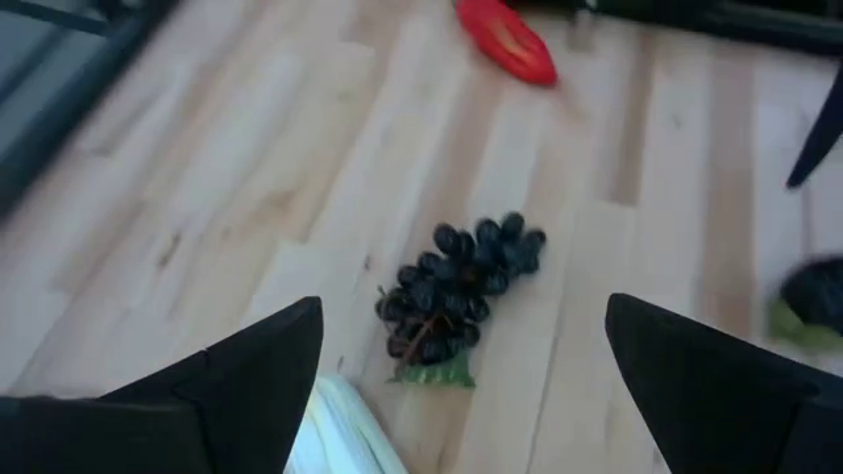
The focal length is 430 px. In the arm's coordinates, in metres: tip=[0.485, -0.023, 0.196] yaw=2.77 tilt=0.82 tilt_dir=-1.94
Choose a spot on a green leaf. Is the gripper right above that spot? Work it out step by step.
Green leaf: pixel (445, 374)
Going straight down, the gripper lands at: (441, 402)
Error right in the picture ≈ 0.001 m
Error up in the picture ≈ 0.011 m
Picture right, in the arm's axes = (cos(yaw), sin(yaw)) = (cos(2.77), sin(2.77)) = (-0.932, 0.363)
Picture up, in the arm's axes = (-sin(yaw), cos(yaw)) = (-0.363, -0.932)
Move = error right × picture right + error up × picture up = 0.001 × (-0.932, 0.363) + 0.011 × (-0.363, -0.932) = (-0.005, -0.010) m
Goal = tip + move = (0.485, -0.023) + (-0.005, -0.010) = (0.480, -0.033) m
Distance to move = √((-0.005)² + (-0.010)²) = 0.011 m
Lined up (within 0.02 m)? 0.011 < 0.02, so yes
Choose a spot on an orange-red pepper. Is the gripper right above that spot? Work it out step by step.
Orange-red pepper: pixel (507, 40)
Going straight down, the gripper lands at: (441, 402)
Error right in the picture ≈ 0.063 m
Error up in the picture ≈ 0.306 m
Picture right, in the arm's axes = (cos(yaw), sin(yaw)) = (cos(2.77), sin(2.77)) = (-0.932, 0.363)
Picture up, in the arm's axes = (-sin(yaw), cos(yaw)) = (-0.363, -0.932)
Move = error right × picture right + error up × picture up = 0.063 × (-0.932, 0.363) + 0.306 × (-0.363, -0.932) = (-0.170, -0.262) m
Goal = tip + move = (0.485, -0.023) + (-0.170, -0.262) = (0.315, -0.285) m
Distance to move = √((-0.170)² + (-0.262)²) = 0.312 m
Lined up (within 0.02 m)? 0.312 ≥ 0.02, so no
